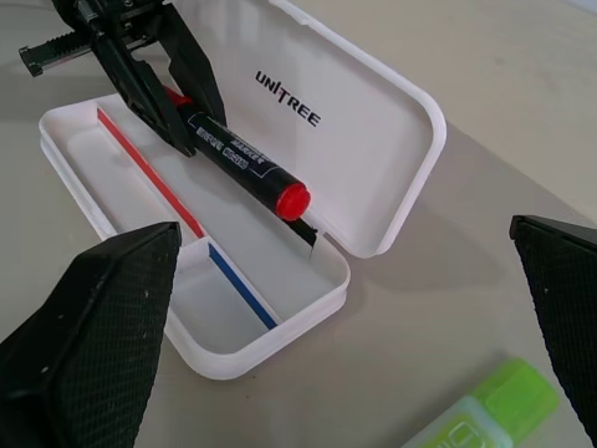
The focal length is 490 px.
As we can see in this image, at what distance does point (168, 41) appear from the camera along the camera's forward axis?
0.256 m

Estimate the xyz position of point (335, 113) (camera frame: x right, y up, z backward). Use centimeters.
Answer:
(1.7, 5.1, -22.5)

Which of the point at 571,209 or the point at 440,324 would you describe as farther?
the point at 571,209

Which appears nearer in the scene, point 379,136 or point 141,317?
point 141,317

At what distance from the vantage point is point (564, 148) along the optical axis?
1.153 feet

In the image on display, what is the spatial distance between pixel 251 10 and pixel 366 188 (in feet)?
0.362

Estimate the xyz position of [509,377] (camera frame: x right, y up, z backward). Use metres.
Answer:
(0.087, -0.063, -0.203)

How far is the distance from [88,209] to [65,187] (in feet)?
0.110

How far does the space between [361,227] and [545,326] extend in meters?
0.142

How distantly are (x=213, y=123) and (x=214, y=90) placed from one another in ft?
0.072

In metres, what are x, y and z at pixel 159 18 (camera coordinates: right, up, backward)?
(-0.073, 0.108, -0.251)

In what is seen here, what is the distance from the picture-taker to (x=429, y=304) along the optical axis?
238 mm

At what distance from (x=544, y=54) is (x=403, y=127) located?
36.2cm

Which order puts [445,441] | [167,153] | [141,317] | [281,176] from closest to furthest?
1. [141,317]
2. [445,441]
3. [281,176]
4. [167,153]

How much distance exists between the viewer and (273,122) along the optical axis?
0.837 ft

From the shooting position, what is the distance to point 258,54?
25.0 centimetres

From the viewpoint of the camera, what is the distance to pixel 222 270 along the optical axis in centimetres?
23.2

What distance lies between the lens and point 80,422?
0.063m

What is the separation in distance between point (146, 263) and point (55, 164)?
209 millimetres

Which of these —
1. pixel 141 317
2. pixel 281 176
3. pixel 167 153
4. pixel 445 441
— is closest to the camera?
pixel 141 317

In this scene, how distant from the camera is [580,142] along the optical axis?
0.360m

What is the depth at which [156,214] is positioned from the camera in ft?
0.819

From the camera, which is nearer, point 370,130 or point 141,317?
point 141,317
